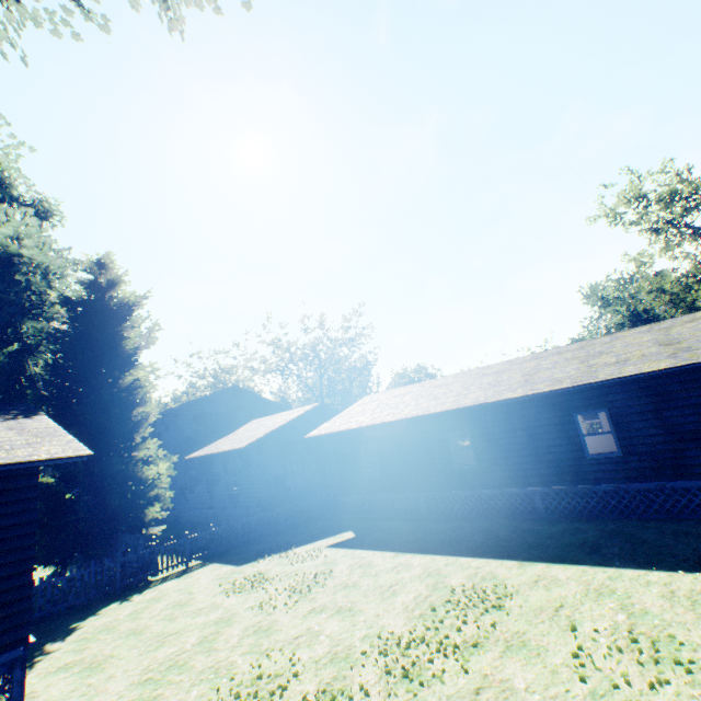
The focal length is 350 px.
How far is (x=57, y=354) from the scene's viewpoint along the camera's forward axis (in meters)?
17.0

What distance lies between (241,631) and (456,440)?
66.3 feet

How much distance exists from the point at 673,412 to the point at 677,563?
16.5 feet

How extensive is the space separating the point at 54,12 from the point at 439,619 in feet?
65.4

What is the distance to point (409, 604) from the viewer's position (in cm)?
823

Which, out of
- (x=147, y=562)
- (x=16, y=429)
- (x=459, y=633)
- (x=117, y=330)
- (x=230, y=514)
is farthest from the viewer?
(x=230, y=514)

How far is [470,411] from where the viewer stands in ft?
49.6

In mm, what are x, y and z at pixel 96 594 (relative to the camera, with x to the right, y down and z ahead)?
(-8664, 8327, 11977)

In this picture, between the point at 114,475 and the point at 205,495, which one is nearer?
the point at 114,475

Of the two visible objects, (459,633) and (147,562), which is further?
(147,562)

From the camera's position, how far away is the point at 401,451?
17031 mm

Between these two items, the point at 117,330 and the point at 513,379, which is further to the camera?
the point at 117,330

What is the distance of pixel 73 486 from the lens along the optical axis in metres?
16.0

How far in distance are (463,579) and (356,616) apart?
9.67 ft

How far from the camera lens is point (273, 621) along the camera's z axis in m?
8.45

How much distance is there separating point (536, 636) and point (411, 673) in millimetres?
2367

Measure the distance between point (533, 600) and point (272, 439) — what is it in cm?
1601

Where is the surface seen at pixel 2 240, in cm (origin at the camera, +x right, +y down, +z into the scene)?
(-1789, -566, 1803)

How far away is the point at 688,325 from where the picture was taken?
13.4m

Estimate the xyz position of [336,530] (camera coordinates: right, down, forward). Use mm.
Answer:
(-635, 8354, 16250)

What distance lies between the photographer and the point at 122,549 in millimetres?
15508

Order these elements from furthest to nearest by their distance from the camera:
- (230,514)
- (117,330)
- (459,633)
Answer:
(230,514) → (117,330) → (459,633)

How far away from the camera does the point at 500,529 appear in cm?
1258
